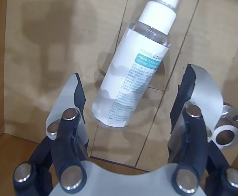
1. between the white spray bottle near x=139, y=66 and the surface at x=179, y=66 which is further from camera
The surface at x=179, y=66 is farther.
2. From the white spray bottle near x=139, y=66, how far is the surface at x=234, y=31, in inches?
3.9 inches or so.
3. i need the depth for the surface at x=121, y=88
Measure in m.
The depth is 0.122 metres.
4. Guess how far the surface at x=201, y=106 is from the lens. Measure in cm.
I'd estimate 8.4 centimetres.
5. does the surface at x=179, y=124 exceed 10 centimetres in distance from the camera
No
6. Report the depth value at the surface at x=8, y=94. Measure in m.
0.186 metres, roughly.
